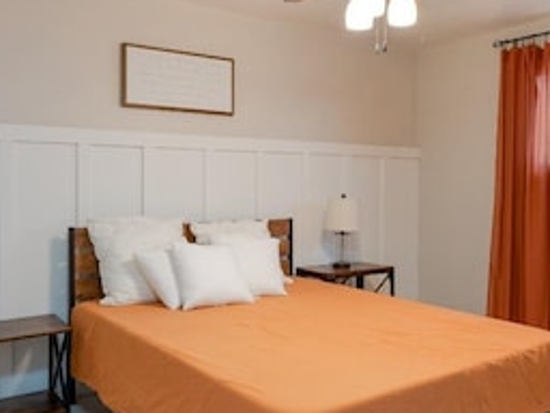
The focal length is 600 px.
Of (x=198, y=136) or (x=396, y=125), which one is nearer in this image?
(x=198, y=136)

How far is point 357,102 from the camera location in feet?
16.1

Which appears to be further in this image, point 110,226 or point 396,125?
point 396,125

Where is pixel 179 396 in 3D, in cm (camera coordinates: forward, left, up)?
(224, 35, -69)

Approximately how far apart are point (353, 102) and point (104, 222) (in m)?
2.36

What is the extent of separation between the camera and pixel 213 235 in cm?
372

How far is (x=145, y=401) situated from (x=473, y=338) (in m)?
1.39

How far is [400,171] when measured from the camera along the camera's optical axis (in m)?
5.20

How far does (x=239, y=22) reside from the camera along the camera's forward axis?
4.22 metres

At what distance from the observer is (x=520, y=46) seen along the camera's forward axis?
4333 millimetres

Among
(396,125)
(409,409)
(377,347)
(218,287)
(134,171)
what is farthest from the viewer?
(396,125)

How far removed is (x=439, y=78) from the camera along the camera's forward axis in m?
5.05

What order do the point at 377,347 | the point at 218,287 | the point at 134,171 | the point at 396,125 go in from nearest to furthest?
the point at 377,347, the point at 218,287, the point at 134,171, the point at 396,125

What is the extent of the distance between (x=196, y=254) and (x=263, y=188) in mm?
1222

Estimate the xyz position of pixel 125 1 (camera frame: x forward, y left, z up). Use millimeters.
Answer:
(3725, 948, 1312)

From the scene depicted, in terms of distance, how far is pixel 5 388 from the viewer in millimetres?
3416

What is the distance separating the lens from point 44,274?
11.5 feet

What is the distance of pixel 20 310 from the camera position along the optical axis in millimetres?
3449

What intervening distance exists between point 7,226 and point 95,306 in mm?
707

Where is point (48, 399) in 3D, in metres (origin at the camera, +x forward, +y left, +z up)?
(3.33, 1.23, -1.03)

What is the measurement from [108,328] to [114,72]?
5.42ft

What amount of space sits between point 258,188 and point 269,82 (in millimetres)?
794

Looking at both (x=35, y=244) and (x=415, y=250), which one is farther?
(x=415, y=250)
